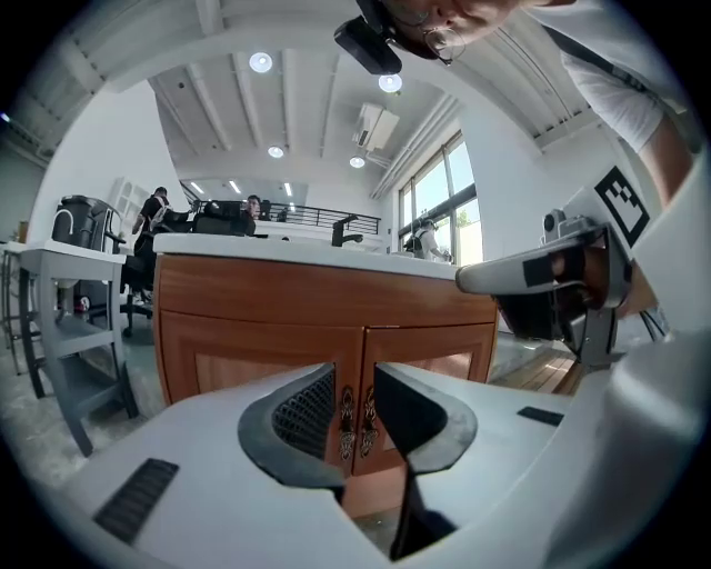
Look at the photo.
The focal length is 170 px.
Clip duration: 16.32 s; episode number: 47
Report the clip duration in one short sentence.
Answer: The clip duration is 16.32 s.
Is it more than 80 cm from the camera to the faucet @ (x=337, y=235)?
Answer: no
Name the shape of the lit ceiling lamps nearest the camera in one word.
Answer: Round
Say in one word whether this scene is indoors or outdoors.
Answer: Indoors
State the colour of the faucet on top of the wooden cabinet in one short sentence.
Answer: The faucet is black.
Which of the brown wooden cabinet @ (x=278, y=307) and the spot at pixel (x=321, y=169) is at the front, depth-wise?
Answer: The brown wooden cabinet @ (x=278, y=307) sits closer.
